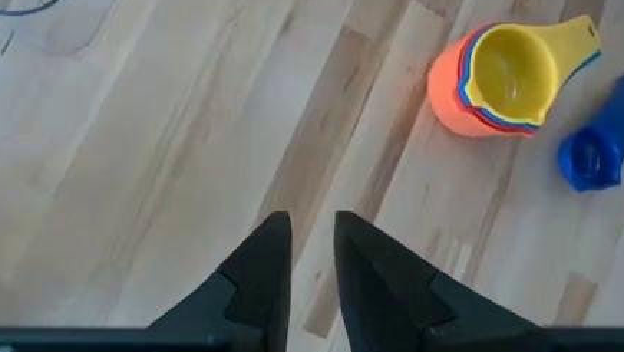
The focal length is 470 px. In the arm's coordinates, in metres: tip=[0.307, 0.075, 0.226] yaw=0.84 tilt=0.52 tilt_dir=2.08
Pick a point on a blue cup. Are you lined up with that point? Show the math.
Blue cup: pixel (594, 148)
Where the gripper would land: (229, 225)
Offset right in the image ≈ 0.317 m
Offset up in the image ≈ 0.064 m
Image right, in the arm's axes = (cos(yaw), sin(yaw)) = (cos(0.84), sin(0.84)) = (0.667, 0.745)
Image up, in the arm's axes = (-sin(yaw), cos(yaw)) = (-0.745, 0.667)
Move = offset right × image right + offset up × image up = 0.317 × (0.667, 0.745) + 0.064 × (-0.745, 0.667) = (0.164, 0.279) m
Target = tip + move = (0.307, 0.075) + (0.164, 0.279) = (0.471, 0.354) m
Length of the move = √(0.164² + 0.279²) = 0.324 m
Lined up (within 0.02 m)? 0.324 ≥ 0.02, so no
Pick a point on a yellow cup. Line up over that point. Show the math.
Yellow cup: pixel (521, 62)
Where the gripper would land: (229, 225)
Offset right in the image ≈ 0.218 m
Offset up in the image ≈ 0.123 m
Image right, in the arm's axes = (cos(yaw), sin(yaw)) = (cos(0.84), sin(0.84)) = (0.667, 0.745)
Image up, in the arm's axes = (-sin(yaw), cos(yaw)) = (-0.745, 0.667)
Move = offset right × image right + offset up × image up = 0.218 × (0.667, 0.745) + 0.123 × (-0.745, 0.667) = (0.054, 0.244) m
Target = tip + move = (0.307, 0.075) + (0.054, 0.244) = (0.361, 0.319) m
Length of the move = √(0.054² + 0.244²) = 0.250 m
Lined up already (within 0.02 m)? 0.250 ≥ 0.02, so no
